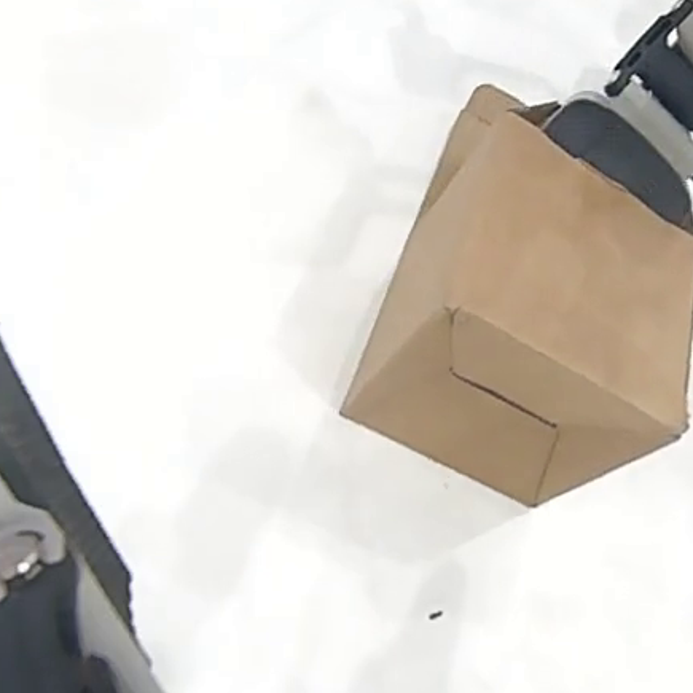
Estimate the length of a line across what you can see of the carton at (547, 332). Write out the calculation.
Actual span ≈ 13.3 cm
Opposite edges: (486, 484), (630, 126)
Span in the image = sqrt((630 - 486)^2 + (484 - 126)^2) = 386 px
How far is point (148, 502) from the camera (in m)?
0.214
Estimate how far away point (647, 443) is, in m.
0.231
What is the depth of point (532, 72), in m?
0.389
